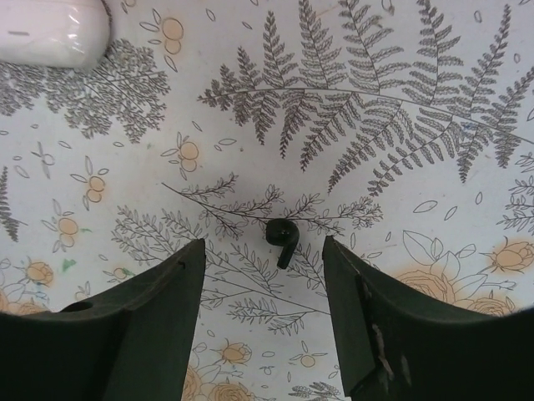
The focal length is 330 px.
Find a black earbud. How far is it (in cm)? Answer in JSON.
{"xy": [282, 231], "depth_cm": 17.5}
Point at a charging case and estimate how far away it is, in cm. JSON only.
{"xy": [43, 32], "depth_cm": 14.3}
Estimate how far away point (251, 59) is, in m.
0.160
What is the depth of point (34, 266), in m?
0.214
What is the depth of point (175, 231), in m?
0.193
